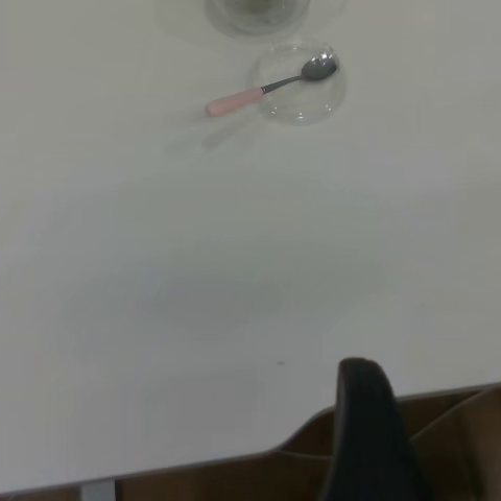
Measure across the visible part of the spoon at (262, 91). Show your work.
True span ≈ 12.7 cm
Endpoints: (209, 115), (335, 61)
Span in the image = √((335 - 209)² + (115 - 61)²) = 137 px
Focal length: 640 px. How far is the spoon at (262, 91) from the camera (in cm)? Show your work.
Depth = focal length × true span / span in the image = 640 × 12.7 / 137 = 59.3 cm
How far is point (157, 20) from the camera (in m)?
0.618
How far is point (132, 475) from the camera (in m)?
0.450
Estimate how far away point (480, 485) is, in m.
1.290
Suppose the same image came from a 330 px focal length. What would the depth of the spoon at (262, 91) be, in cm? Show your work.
Depth = focal length × true span / span in the image = 330 × 12.7 / 137 = 30.6 cm
